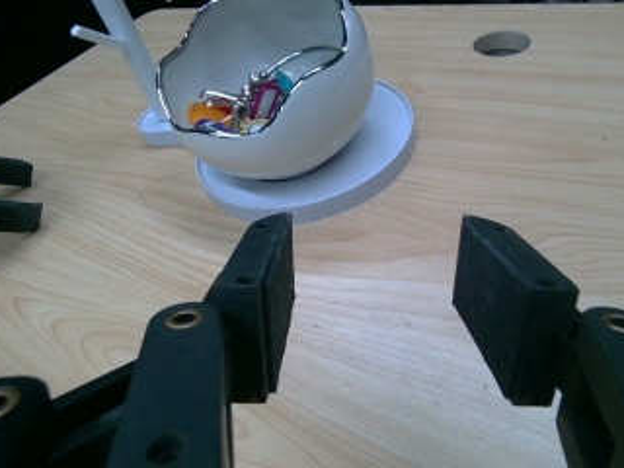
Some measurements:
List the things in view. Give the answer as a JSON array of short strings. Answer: ["white rounded bowl with a wavy silver rim", "small colourful items with metal rings", "round white base", "white branched stand", "light wooden surface", "black gripper fingers"]
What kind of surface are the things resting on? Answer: They are on a light wooden surface with visible grain and a round hole in it.
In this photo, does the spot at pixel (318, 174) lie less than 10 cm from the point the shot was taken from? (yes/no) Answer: no
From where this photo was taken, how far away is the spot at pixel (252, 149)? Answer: about 24.0 cm
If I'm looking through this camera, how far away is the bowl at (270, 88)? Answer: about 29.3 cm
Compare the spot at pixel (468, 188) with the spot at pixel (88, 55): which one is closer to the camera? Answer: the spot at pixel (468, 188)
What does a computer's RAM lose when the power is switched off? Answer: The data stored in it
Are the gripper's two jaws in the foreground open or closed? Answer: Open
